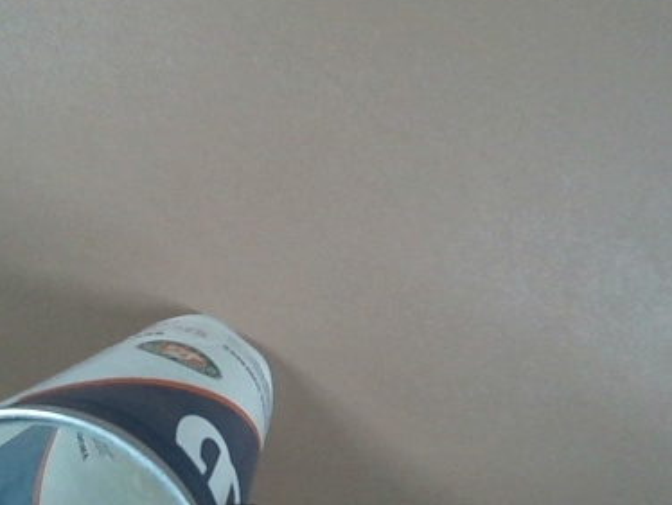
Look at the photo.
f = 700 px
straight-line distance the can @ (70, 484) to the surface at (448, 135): 23.8 cm
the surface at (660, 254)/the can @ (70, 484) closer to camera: the can @ (70, 484)
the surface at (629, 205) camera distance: 35.7 cm
